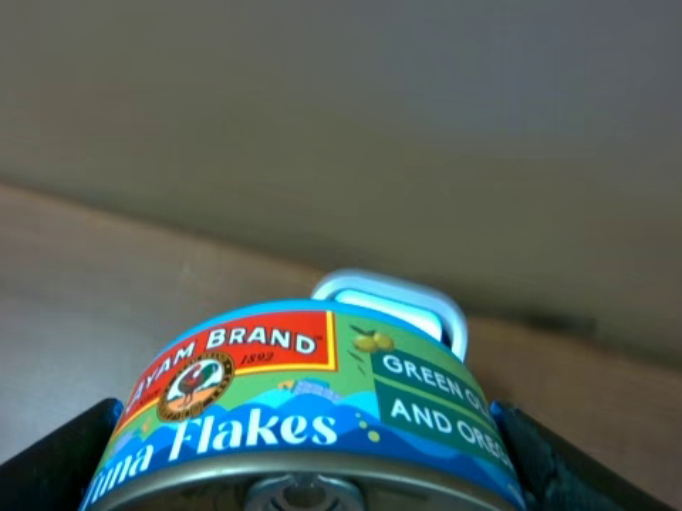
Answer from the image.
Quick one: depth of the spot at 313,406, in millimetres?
70
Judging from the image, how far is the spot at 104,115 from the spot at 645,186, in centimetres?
35
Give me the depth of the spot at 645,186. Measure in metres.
0.25
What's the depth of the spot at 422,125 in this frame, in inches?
10
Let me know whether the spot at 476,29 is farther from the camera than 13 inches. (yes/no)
No
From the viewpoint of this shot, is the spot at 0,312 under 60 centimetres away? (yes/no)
Yes
